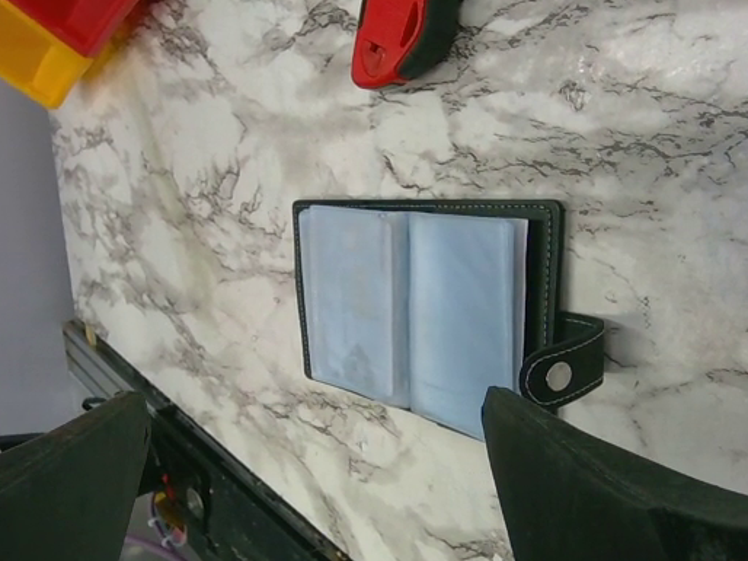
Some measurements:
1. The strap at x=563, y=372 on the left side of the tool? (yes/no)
No.
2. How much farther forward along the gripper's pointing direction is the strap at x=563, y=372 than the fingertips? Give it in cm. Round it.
3 centimeters.
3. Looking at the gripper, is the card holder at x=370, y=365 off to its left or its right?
Right.
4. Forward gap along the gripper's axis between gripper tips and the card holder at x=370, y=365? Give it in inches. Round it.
4 inches.
